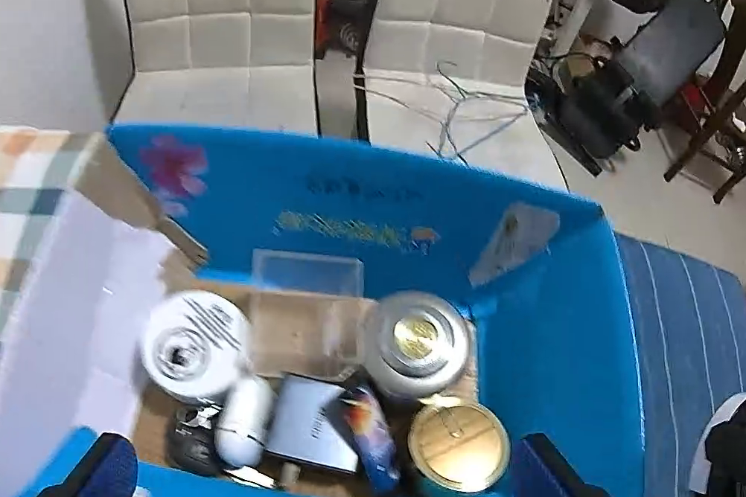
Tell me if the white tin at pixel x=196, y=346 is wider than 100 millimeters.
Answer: no
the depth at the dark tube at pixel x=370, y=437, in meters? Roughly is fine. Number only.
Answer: 0.26
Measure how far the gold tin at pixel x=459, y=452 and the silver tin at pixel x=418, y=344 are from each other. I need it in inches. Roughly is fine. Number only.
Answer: 3
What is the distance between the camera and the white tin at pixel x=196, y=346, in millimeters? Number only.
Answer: 271
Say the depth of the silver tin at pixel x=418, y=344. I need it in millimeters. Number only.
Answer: 266
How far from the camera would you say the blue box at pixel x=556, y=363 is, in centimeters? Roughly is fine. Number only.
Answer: 26
